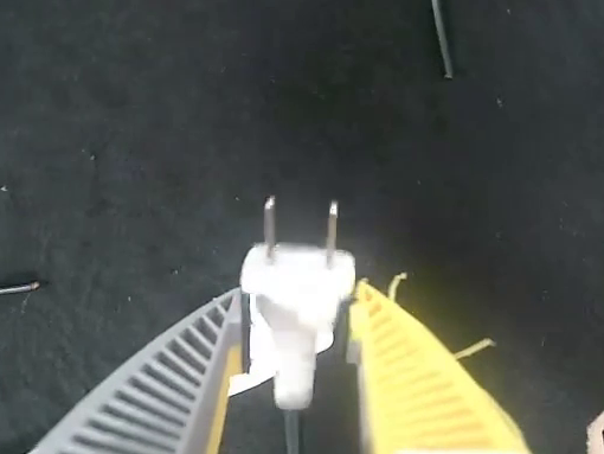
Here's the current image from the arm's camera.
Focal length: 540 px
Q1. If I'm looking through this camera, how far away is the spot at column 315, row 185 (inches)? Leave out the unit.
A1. 8.0

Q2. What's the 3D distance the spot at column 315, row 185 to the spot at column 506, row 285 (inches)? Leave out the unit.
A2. 3.2

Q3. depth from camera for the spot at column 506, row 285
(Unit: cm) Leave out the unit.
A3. 20.1

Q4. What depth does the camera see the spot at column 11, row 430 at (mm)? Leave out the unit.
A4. 208

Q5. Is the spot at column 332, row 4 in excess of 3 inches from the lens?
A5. yes

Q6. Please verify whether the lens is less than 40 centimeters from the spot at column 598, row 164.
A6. yes

